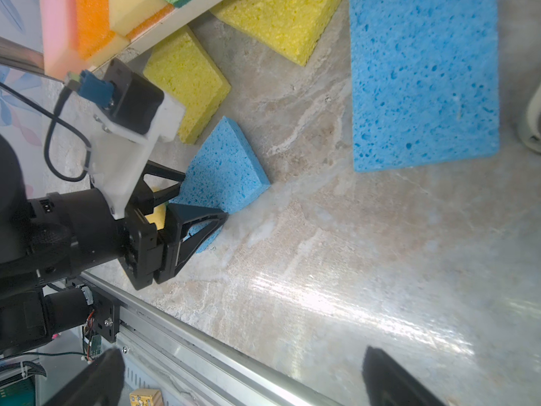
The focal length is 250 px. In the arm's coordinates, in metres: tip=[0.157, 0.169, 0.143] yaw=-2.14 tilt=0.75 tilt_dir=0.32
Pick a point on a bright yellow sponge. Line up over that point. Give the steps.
Bright yellow sponge: at (277, 21)
Spot straight below the gripper: (347, 283)
Offset right in the picture ≈ -0.054 m
Offset up in the picture ≈ 0.201 m
Picture right, in the arm's axes = (cos(yaw), sin(yaw)) = (cos(-2.14), sin(-2.14)) = (-0.539, -0.842)
Picture up, in the arm's axes = (-sin(yaw), cos(yaw)) = (0.842, -0.539)
Move = offset right × picture right + offset up × picture up = -0.054 × (-0.539, -0.842) + 0.201 × (0.842, -0.539) = (0.198, -0.063) m
New position = tip + move = (0.157, 0.169) + (0.198, -0.063) = (0.355, 0.106) m
Length of the move = √(0.198² + (-0.063)²) = 0.208 m
Already lined up (within 0.02 m)? 0.208 ≥ 0.02, so no
